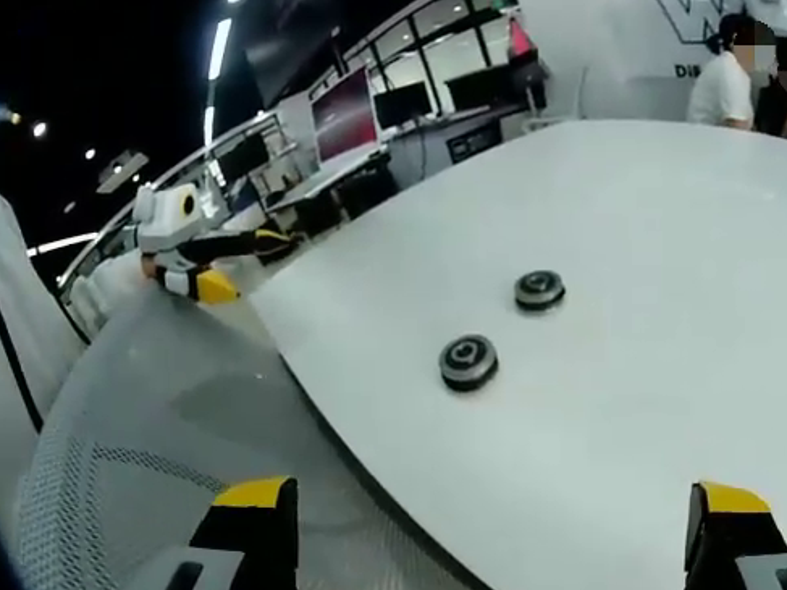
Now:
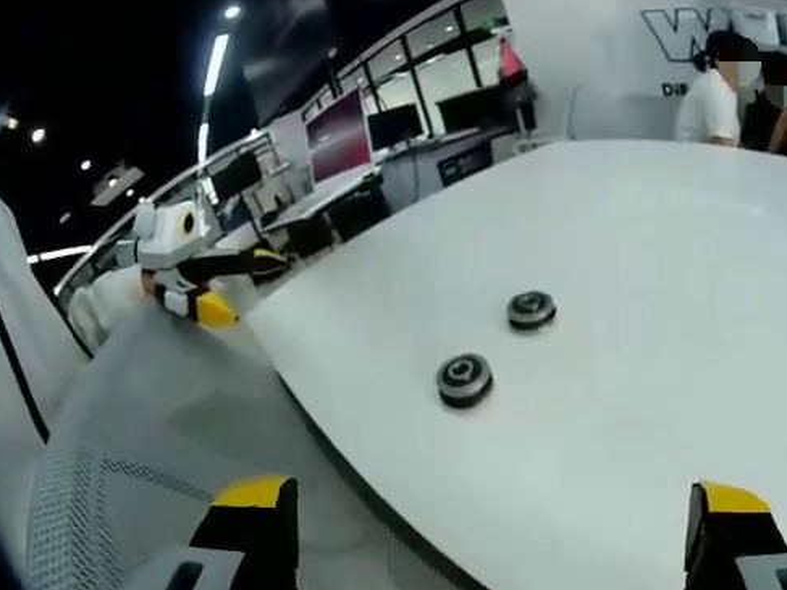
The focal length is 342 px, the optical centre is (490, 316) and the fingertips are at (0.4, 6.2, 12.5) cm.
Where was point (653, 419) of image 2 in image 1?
[661, 406]
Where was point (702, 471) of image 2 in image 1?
[705, 464]
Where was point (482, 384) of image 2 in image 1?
[486, 367]
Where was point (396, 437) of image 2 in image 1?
[398, 420]
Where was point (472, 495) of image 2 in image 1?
[474, 482]
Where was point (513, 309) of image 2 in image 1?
[520, 289]
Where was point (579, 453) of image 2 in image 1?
[585, 440]
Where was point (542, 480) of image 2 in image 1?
[546, 469]
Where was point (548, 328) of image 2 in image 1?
[556, 309]
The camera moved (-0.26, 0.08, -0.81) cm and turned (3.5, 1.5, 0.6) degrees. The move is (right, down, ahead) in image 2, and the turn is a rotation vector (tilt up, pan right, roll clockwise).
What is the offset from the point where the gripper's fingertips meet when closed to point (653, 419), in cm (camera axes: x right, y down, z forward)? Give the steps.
Same point in image 1: (661, 406)
Lens distortion: too large to triangulate
Estimated depth ≈ 19.7 cm
Right of the camera ≈ 10.6 cm
Down from the camera ≈ 6.7 cm
From the fingertips = (right, down, depth) - fingertips = (10.6, 6.7, 19.7) - (0.4, 6.2, 12.5) = (10.2, 0.5, 7.2) cm
Between the fingers? no
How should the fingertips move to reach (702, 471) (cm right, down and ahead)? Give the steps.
Same point in image 1: (705, 464)
Lens distortion: too large to triangulate
Estimated depth ≈ 15.7 cm
Right of the camera ≈ 12.3 cm
Down from the camera ≈ 9.1 cm
From the fingertips = (right, down, depth) - fingertips = (12.3, 9.1, 15.7) - (0.4, 6.2, 12.5) = (11.9, 2.9, 3.2) cm
Between the fingers? no
